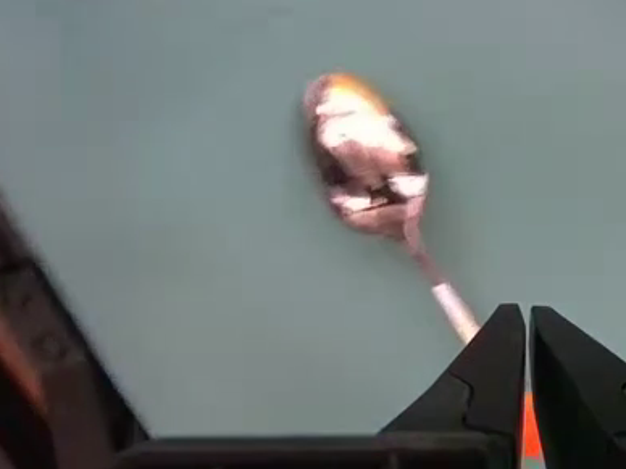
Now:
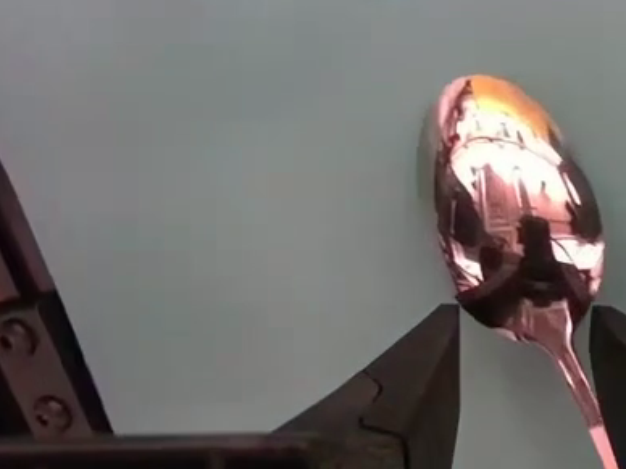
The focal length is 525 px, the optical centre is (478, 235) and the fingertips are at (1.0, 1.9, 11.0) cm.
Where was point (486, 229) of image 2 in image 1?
[350, 174]
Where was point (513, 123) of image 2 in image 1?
[360, 104]
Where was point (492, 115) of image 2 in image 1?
[345, 100]
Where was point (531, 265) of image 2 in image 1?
[382, 192]
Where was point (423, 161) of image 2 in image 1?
[298, 133]
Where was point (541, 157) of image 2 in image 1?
[380, 125]
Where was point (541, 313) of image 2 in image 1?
[384, 211]
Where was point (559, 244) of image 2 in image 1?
[399, 178]
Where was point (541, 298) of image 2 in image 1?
[386, 205]
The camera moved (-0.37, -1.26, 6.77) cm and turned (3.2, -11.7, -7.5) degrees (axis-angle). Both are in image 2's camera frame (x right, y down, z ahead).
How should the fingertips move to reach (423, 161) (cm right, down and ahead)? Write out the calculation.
Match in image 1: (298, 133)
Lens distortion: small
With the camera's turn undone = (298, 133) rotated by (-3.2, 11.7, 7.5) degrees = (424, 152)
Disparity in y = 152 - 161 = -9 px, too small to triangulate
Depth ≈ 10.7 cm
Right of the camera = (x - centre x) · depth / focal length = (423 - 478) · 10.7 / 525 = -1.1 cm
Down from the camera = (y - centre y) · depth / focal length = (161 - 235) · 10.7 / 525 = -1.5 cm
Offset = (right, down, depth) - fingertips = (-1.1, -1.5, 10.7) - (1.0, 1.9, 11.0) = (-2.1, -3.4, -0.3) cm
If I closed now, would that point be between the fingertips? no
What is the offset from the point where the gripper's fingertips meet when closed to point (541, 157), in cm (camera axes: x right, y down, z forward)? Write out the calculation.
Match in image 1: (380, 125)
Lens distortion: small
With the camera's turn undone = (380, 125) rotated by (-3.2, 11.7, 7.5) degrees = (501, 152)
Disparity in x = 501 - 541 = -40 px
Pixels from centre = 501 - 478 = 23 px
Depth = (focal length · move right - pixels from centre · move ahead) / disparity = (525 · (-0.37) - 23 · 6.77) / (-40) = (-194.25 - 155.71) / (-40) = -349.96 / (-40) = 8.7 cm
Right of the camera = (x - centre x) · depth / focal length = (541 - 478) · 8.7 / 525 = 1.0 cm
Down from the camera = (y - centre y) · depth / focal length = (157 - 235) · 8.7 / 525 = -1.3 cm
Offset = (right, down, depth) - fingertips = (1.0, -1.3, 8.7) - (1.0, 1.9, 11.0) = (0.0, -3.2, -2.3) cm
If I closed now, would that point be between the fingertips? no
